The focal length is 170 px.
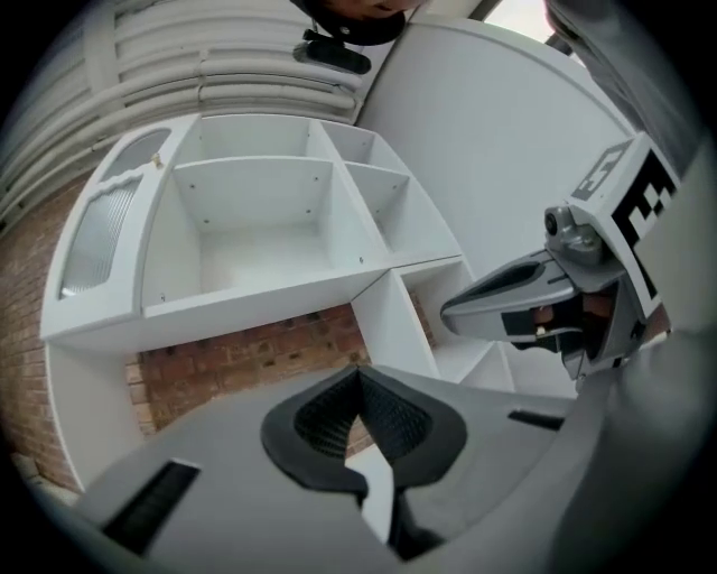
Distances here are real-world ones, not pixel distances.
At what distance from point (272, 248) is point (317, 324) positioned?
0.296 metres

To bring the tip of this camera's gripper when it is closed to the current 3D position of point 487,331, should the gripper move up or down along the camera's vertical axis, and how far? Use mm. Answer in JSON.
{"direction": "up", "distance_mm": 21}

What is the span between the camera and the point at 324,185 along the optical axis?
44.3cm

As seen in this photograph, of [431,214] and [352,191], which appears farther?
[431,214]

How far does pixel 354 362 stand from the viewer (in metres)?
0.560

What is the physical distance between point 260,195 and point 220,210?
0.401 feet

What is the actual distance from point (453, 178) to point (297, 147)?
72.4cm

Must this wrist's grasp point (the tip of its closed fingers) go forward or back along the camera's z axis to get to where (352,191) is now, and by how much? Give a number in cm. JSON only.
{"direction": "forward", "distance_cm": 26.0}

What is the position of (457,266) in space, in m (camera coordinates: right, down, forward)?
(0.310, -0.058, 0.478)

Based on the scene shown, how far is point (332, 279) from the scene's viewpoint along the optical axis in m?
0.289

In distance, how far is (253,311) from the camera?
11.54 inches

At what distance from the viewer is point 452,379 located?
277mm

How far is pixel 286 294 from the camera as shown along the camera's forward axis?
0.274 meters

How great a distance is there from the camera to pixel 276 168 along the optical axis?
33.5 cm

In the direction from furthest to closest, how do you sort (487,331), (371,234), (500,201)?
(500,201)
(371,234)
(487,331)

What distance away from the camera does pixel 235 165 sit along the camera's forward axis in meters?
0.278

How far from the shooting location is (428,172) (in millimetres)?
795

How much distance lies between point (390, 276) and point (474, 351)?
0.300m

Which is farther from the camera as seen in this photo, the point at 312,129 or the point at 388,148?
the point at 388,148

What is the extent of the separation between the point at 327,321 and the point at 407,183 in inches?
22.48

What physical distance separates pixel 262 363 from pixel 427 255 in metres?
0.563

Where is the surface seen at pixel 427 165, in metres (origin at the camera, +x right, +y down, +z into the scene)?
(0.388, -0.665, 0.786)

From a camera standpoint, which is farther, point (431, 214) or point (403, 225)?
point (403, 225)

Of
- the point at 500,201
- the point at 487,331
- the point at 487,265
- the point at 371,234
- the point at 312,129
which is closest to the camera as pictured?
the point at 487,331

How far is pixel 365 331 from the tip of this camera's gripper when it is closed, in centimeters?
39.0

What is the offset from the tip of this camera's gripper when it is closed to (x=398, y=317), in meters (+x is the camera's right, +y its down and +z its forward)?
(0.078, 0.016, 0.236)

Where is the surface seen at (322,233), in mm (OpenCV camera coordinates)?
(-120, -175, 556)
